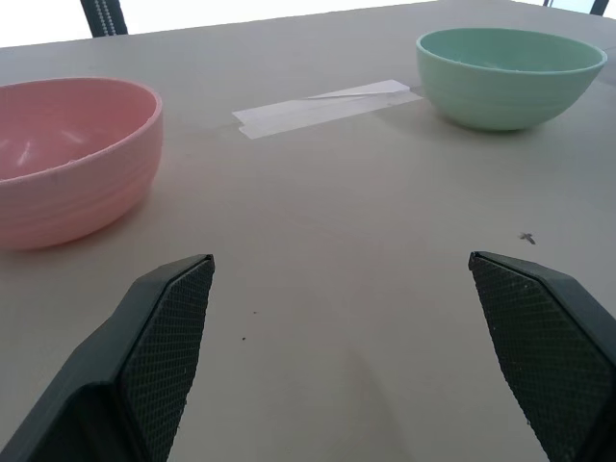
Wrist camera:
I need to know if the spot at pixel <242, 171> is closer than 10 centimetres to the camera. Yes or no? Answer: No.
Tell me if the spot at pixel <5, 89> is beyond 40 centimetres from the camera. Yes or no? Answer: No.
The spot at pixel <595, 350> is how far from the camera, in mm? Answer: 60 millimetres.
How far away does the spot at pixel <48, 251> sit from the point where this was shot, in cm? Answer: 20.7 centimetres.
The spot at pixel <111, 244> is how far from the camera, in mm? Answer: 210 millimetres.
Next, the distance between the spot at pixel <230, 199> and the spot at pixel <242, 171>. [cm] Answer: 3.6 centimetres.
